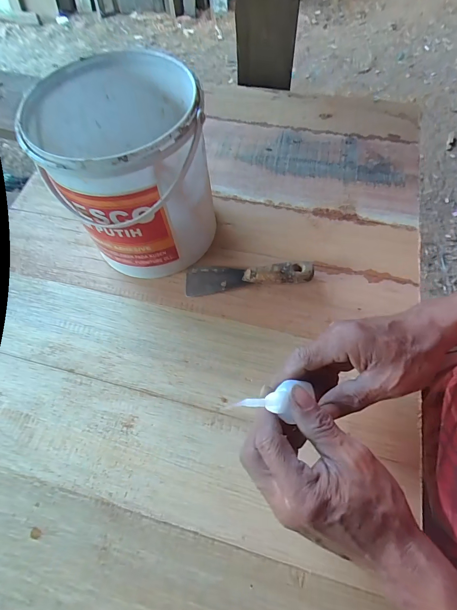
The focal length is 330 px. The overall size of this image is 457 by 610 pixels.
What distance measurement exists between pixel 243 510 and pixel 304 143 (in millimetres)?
534

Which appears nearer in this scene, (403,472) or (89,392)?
(403,472)

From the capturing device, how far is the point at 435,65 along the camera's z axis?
2.12 metres

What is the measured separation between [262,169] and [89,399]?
420mm

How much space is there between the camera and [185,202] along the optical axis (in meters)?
0.37

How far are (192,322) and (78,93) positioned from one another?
29.8 centimetres

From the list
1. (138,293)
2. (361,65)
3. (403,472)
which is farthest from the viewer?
(361,65)

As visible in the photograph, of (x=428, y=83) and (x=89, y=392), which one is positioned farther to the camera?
(x=428, y=83)

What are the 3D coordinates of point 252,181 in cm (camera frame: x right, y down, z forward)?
(3.8, -19.4, 52.8)

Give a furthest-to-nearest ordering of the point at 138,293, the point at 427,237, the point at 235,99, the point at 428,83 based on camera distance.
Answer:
1. the point at 428,83
2. the point at 427,237
3. the point at 235,99
4. the point at 138,293

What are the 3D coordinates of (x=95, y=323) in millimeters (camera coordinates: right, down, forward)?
(-171, 24, 431)

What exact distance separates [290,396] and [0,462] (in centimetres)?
32.7

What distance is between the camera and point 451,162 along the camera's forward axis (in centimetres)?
169.1

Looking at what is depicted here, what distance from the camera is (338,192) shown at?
50.3 centimetres

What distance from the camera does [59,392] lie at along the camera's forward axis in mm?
393

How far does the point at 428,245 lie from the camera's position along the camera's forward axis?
1.46 meters

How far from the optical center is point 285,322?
413mm

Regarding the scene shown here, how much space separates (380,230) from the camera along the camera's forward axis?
470 mm

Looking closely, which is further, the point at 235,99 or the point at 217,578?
the point at 235,99

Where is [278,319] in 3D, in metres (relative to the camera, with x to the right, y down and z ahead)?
(0.062, 0.018, 0.417)

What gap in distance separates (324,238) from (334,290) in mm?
84

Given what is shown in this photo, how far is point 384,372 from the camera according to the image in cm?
26.9

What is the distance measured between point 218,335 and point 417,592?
0.917 feet
